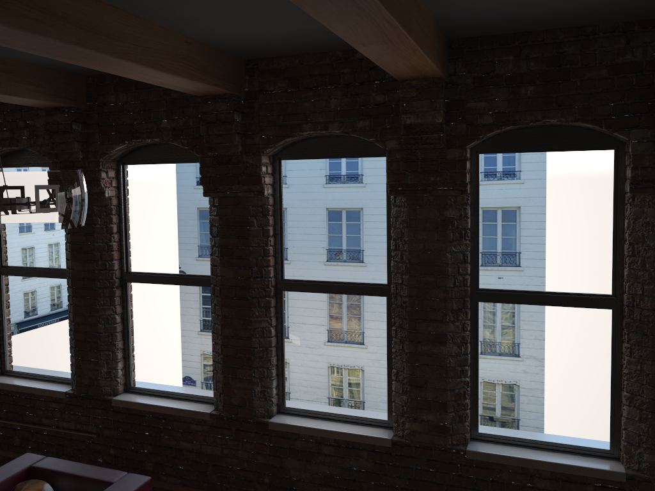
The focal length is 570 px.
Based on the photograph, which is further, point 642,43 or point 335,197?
point 335,197

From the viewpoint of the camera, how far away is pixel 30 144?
4886mm

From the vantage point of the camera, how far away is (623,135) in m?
3.32

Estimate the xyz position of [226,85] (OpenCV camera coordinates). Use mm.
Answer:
(-693, -921, 3895)

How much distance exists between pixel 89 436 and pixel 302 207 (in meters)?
2.76

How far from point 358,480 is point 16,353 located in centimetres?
349

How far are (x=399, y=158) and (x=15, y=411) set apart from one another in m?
4.23

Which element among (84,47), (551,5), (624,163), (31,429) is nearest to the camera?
(84,47)

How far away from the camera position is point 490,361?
387cm

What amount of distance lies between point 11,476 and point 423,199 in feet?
10.7

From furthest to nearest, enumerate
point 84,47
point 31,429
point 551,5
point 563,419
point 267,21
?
1. point 31,429
2. point 563,419
3. point 267,21
4. point 551,5
5. point 84,47

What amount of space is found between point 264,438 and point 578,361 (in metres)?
2.33

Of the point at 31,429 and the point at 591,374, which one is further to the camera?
the point at 31,429

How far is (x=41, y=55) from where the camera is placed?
277 cm

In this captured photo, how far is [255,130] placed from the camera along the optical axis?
4.14 m

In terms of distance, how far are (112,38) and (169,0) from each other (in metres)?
0.34

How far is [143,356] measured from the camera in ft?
16.0

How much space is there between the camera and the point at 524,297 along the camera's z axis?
12.3 feet

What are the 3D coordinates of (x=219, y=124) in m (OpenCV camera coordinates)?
(-0.77, -0.67, 4.04)

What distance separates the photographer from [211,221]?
4428 mm

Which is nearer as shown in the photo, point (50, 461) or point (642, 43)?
point (642, 43)

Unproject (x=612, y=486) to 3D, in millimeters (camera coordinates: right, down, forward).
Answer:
(1759, 1652, 3498)

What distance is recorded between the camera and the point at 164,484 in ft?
15.3
